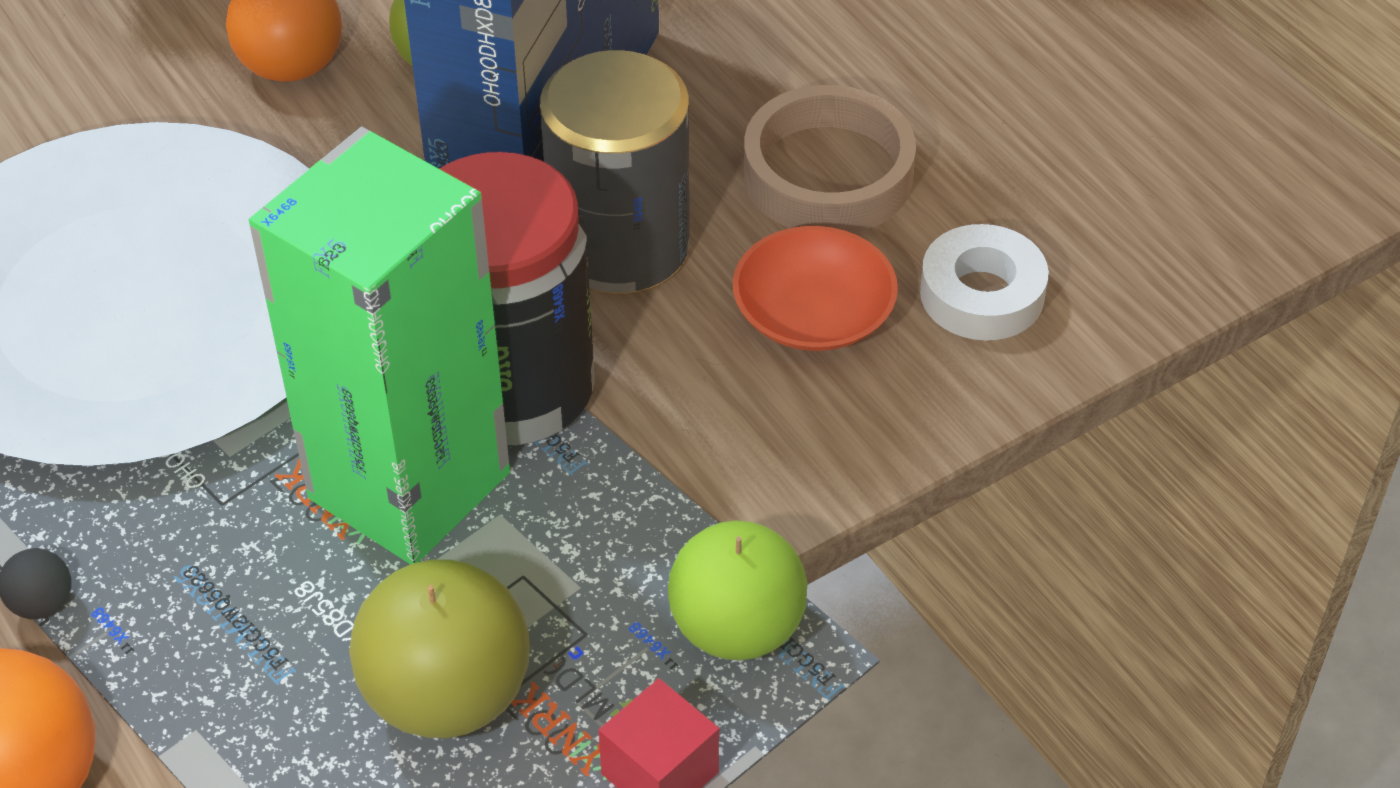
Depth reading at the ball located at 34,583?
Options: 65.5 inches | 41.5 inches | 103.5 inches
41.5 inches
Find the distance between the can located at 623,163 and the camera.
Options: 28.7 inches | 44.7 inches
44.7 inches
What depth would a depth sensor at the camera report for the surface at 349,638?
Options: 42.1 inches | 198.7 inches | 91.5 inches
42.1 inches
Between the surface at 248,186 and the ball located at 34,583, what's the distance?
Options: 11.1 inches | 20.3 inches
11.1 inches
